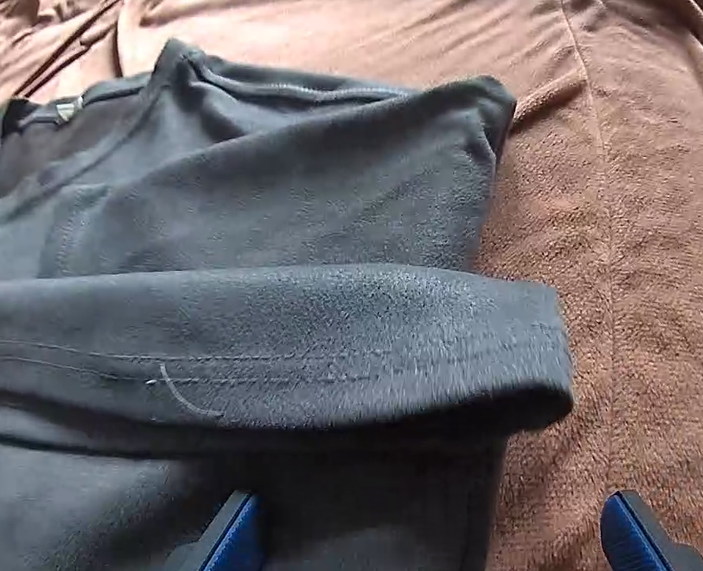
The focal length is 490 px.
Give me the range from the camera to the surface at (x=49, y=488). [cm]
Looks like 13.7 cm.
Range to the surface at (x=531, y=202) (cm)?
The camera is 20.0 cm from the surface at (x=531, y=202).
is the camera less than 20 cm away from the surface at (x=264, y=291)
Yes.
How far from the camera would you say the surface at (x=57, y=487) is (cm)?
13.7 cm or so.
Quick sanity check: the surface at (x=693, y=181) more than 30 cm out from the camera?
No.
